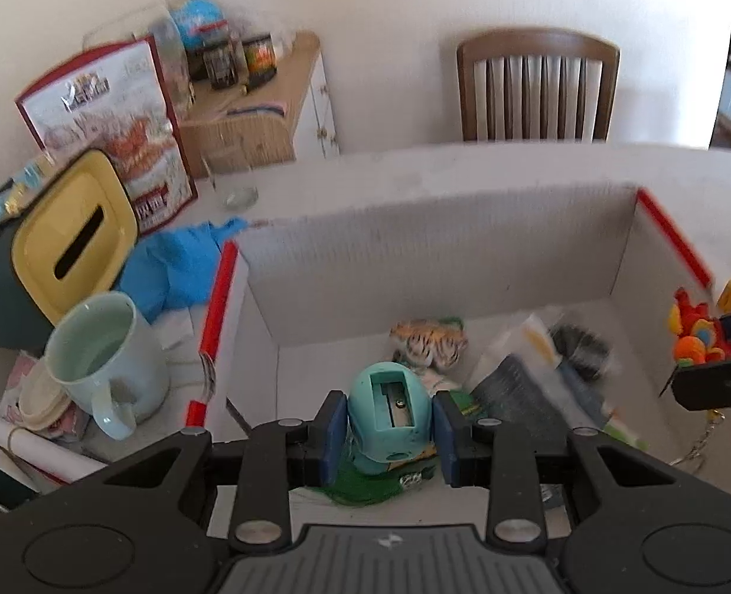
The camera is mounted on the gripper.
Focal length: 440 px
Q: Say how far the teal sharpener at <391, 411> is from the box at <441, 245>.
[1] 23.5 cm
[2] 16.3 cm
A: 2
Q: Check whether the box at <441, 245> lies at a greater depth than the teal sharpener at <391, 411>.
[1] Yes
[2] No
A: 1
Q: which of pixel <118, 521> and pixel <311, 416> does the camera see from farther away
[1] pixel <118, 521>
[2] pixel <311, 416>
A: 2
